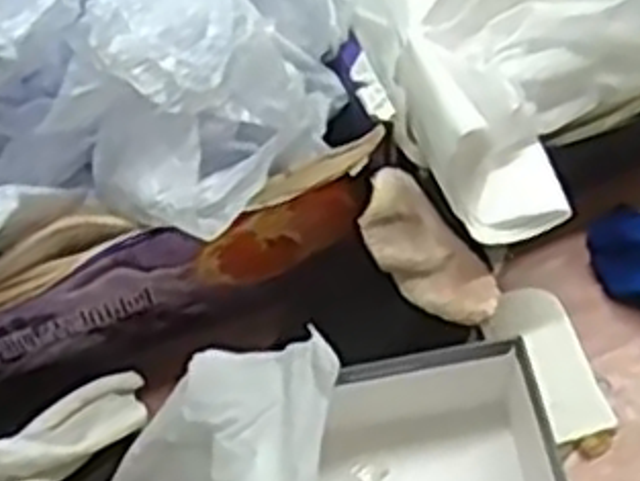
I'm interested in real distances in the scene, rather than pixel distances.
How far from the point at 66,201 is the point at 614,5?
307 mm

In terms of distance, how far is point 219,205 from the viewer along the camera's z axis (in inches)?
23.65

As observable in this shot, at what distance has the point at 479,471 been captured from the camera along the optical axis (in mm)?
689

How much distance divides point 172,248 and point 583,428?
0.870 ft

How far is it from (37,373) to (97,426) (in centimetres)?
7.0

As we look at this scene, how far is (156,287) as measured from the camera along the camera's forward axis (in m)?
0.668

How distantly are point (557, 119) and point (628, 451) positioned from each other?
0.198 metres

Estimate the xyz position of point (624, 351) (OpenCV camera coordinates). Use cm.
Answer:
(18.7, 6.8, 72.6)

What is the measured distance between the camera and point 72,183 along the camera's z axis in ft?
2.042

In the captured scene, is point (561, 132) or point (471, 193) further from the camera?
point (561, 132)

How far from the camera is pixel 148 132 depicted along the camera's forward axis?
59.1cm

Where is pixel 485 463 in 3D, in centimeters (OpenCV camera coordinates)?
(9.7, 13.1, 69.1)

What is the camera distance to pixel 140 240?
2.038ft

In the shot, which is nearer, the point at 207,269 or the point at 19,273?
the point at 19,273

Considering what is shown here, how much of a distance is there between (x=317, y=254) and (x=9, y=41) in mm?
250

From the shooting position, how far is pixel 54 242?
0.610 m

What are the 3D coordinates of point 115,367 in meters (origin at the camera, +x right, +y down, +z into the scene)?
(-0.124, 0.077, 0.709)

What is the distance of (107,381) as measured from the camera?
26.89 inches

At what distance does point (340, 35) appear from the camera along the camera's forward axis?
2.146 feet

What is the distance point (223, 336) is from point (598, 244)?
24.3 cm
